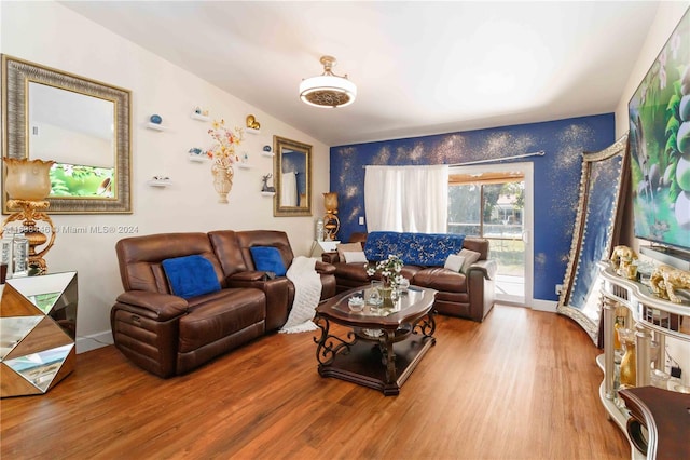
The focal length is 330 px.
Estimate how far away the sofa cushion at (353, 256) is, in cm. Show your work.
Edges: (344, 257), (365, 257)
True size ≈ 33.2 cm
Size in the image = 365 - 344 = 21 px
Distance from the camera = focal length × true size / size in the image = 330 × 33.2 / 21 = 521.7 cm
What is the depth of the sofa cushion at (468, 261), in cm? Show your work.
Edges: (464, 248), (464, 273)
True size ≈ 31.8 cm
Size in the image = 273 - 248 = 25 px
Distance from the camera = focal length × true size / size in the image = 330 × 31.8 / 25 = 419.8 cm
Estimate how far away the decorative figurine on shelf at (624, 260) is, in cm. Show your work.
Edges: (623, 245), (623, 277)
True size ≈ 19.0 cm
Size in the image = 277 - 245 = 32 px
Distance from the camera = focal length × true size / size in the image = 330 × 19.0 / 32 = 195.9 cm
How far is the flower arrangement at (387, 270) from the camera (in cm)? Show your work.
Edges: (366, 267), (402, 267)
True size ≈ 31.0 cm
Size in the image = 402 - 366 = 36 px
Distance from the camera = focal length × true size / size in the image = 330 × 31.0 / 36 = 284.2 cm
